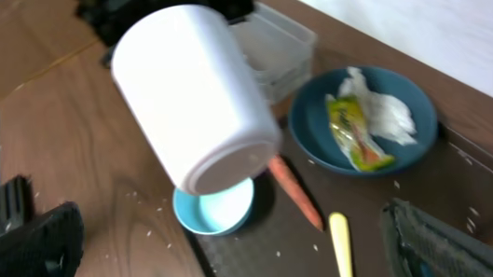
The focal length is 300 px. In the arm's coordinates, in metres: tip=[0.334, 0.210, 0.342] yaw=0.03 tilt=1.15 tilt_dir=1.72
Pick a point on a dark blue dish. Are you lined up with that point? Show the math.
Dark blue dish: pixel (308, 117)
Spot straight below the gripper: below the image
Gap right in the image: about 0.054 m
Gap up in the image: about 0.295 m
Image right, in the arm's axes = (cos(yaw), sin(yaw)) = (cos(0.03), sin(0.03)) = (1.000, 0.030)
Image up, in the arm's axes = (-sin(yaw), cos(yaw)) = (-0.030, 1.000)
Move = gap right * image right + gap up * image up = 0.054 * (1.000, 0.030) + 0.295 * (-0.030, 1.000) = (0.045, 0.297) m
New position = tip + move = (0.334, 0.210) + (0.045, 0.297) = (0.379, 0.507) m
Length of the move = sqrt(0.045^2 + 0.297^2) = 0.300 m
Lined up (within 0.02 m)? 0.300 >= 0.02, so no
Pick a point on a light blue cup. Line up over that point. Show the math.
Light blue cup: pixel (212, 214)
Spot straight below the gripper: below the image
Gap right in the image: about -0.114 m
Gap up in the image: about 0.155 m
Image right, in the arm's axes = (cos(yaw), sin(yaw)) = (cos(0.03), sin(0.03)) = (1.000, 0.030)
Image up, in the arm's axes = (-sin(yaw), cos(yaw)) = (-0.030, 1.000)
Move = gap right * image right + gap up * image up = -0.114 * (1.000, 0.030) + 0.155 * (-0.030, 1.000) = (-0.119, 0.152) m
New position = tip + move = (0.334, 0.210) + (-0.119, 0.152) = (0.215, 0.362) m
Length of the move = sqrt((-0.119)^2 + 0.152^2) = 0.193 m
Lined up to begin with (within 0.02 m)? 0.193 >= 0.02, so no
